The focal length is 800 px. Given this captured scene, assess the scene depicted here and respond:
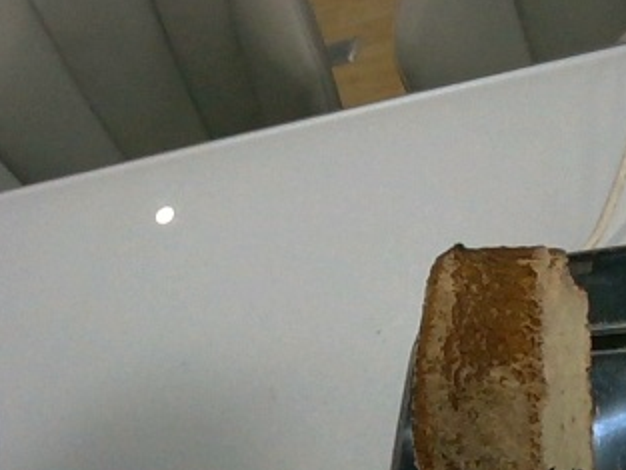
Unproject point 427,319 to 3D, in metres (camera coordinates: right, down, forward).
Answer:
(0.015, 0.011, 0.104)

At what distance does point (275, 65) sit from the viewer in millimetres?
865

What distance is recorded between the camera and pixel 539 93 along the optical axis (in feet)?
2.140

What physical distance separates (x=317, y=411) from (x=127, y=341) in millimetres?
198

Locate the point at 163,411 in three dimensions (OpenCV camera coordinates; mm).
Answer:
(-110, 131, 590)

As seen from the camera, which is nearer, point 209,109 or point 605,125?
point 605,125

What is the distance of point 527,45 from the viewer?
33.12 inches

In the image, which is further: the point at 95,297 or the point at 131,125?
the point at 131,125

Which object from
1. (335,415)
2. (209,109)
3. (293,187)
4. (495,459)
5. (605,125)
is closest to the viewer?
(495,459)

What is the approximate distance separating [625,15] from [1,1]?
0.715 meters

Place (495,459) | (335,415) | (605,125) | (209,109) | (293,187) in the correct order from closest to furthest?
(495,459) < (335,415) < (605,125) < (293,187) < (209,109)

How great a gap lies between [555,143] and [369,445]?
0.277 meters

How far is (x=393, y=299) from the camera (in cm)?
57.2

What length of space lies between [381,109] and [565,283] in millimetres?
624

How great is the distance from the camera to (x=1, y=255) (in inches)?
32.00

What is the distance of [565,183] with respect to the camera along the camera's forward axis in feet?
1.899

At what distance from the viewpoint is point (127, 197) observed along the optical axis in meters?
0.790

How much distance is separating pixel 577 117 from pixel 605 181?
7.5cm

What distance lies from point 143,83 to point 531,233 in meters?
0.622

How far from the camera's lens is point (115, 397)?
61.9 centimetres

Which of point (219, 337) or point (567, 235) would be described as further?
point (219, 337)

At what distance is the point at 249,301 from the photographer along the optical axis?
632mm

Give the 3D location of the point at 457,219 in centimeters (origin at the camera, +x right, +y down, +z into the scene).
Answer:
(10.9, -1.2, 59.9)
